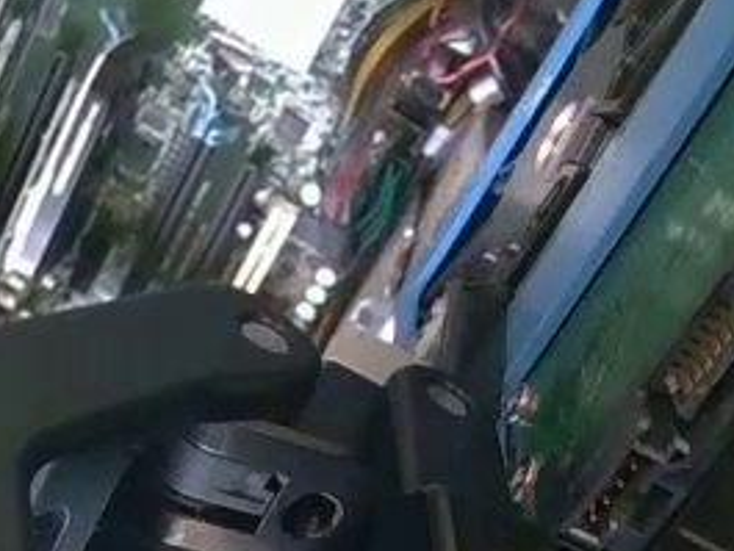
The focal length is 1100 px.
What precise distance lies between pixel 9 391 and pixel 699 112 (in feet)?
0.250

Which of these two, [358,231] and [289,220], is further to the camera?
[289,220]

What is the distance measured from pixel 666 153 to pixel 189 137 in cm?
36.7

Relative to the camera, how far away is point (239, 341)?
10.9 cm

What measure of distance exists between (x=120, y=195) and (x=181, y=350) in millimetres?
391

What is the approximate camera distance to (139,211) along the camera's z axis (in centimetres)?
48.5

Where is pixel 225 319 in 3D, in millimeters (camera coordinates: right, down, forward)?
(-14, 5, 112)

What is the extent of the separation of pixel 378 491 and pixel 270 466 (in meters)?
0.011

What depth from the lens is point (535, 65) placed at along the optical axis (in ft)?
1.284

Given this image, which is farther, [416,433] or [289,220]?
[289,220]

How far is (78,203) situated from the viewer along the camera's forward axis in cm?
48.3

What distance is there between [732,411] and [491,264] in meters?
0.064

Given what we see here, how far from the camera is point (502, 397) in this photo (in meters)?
0.134

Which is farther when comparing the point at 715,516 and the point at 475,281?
the point at 475,281

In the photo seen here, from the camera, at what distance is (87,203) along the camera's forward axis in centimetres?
48.4

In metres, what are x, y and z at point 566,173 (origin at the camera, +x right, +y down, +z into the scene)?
(0.028, -0.014, 0.154)

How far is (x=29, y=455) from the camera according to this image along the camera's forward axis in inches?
3.32

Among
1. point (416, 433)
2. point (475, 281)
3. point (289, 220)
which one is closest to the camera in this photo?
point (416, 433)

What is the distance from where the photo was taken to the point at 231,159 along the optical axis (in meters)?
0.473

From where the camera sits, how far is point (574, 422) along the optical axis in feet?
0.385

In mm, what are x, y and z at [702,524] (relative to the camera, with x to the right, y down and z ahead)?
(34, 25, 107)

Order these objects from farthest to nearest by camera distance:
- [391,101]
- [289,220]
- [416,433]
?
[289,220] > [391,101] > [416,433]
